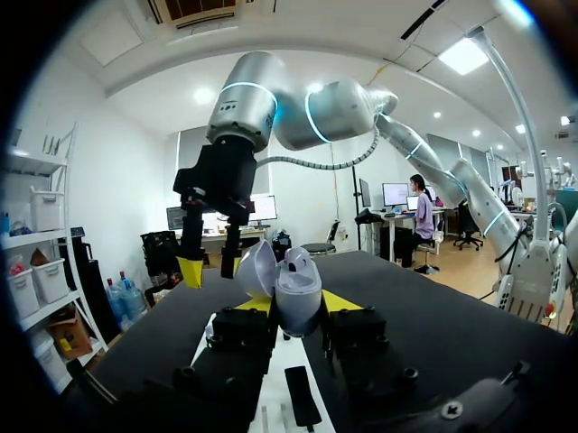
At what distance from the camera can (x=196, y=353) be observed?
0.197m

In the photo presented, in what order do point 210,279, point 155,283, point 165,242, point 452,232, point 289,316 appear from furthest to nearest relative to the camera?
point 452,232, point 155,283, point 165,242, point 210,279, point 289,316

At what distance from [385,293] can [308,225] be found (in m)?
2.526

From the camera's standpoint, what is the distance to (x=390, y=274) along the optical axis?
452mm

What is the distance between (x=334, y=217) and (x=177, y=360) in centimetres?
286.4

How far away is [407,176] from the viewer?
3.032m

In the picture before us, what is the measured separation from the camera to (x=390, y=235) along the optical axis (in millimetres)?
2300

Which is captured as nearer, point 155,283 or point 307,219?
point 155,283

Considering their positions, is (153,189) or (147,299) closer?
(147,299)

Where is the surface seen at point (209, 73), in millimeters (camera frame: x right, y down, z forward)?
(-968, -1615, 1458)

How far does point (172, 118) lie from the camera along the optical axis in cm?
209.8

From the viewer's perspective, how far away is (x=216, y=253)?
1292 millimetres

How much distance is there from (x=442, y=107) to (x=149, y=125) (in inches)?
188.71

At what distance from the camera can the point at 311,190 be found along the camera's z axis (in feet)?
9.461

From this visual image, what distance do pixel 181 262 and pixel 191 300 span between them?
300 mm

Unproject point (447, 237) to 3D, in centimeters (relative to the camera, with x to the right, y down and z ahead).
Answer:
(320.9, 37.8, 315.0)

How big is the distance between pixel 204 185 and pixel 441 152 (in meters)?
4.526

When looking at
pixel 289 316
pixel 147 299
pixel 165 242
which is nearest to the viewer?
pixel 289 316

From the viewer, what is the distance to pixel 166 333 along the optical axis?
0.239 metres

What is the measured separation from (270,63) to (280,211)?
2606mm

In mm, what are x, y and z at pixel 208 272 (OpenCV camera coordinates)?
(-328, 193, 622)

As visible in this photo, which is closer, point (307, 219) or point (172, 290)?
point (172, 290)

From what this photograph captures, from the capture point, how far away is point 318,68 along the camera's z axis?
1646 mm
